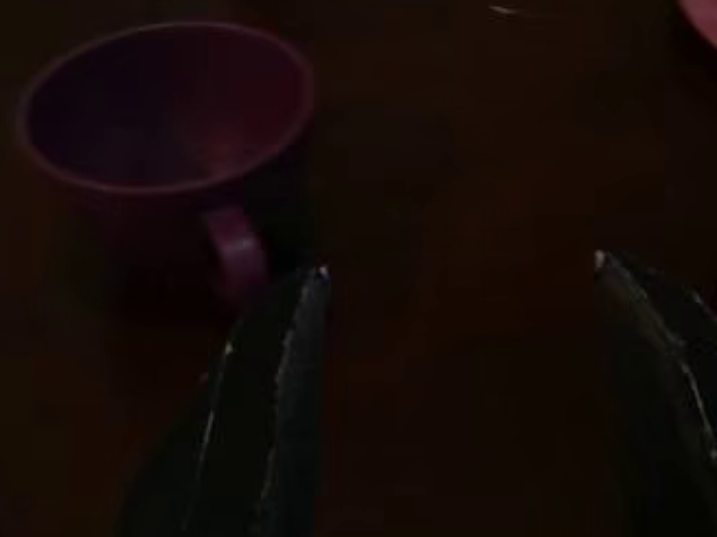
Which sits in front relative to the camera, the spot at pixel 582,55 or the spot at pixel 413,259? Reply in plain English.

It's the spot at pixel 413,259.

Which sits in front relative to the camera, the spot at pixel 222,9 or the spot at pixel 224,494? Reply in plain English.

It's the spot at pixel 224,494.

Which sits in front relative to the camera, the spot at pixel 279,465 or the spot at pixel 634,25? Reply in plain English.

It's the spot at pixel 279,465.

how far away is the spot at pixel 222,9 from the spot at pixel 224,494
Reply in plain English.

Straight line: 39.6 cm.

